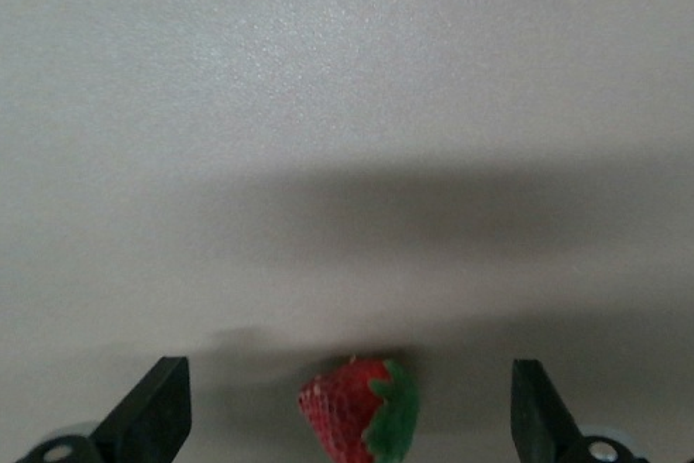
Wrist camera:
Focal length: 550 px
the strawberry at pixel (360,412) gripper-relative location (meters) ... right 0.00, down 0.01, back 0.01
